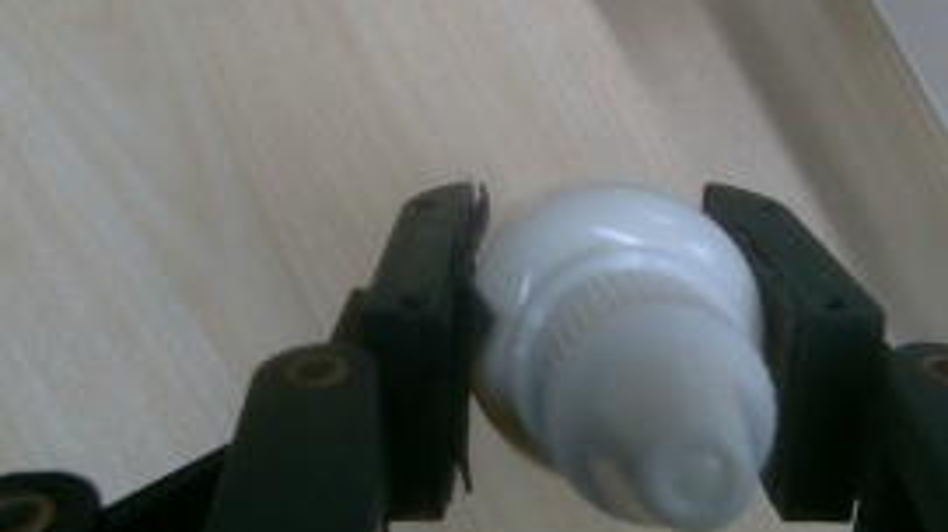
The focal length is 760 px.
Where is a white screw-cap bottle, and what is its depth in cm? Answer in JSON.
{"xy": [624, 358], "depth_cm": 6.9}
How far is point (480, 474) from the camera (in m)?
0.162
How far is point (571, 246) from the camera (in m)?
0.085
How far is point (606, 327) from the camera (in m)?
0.073
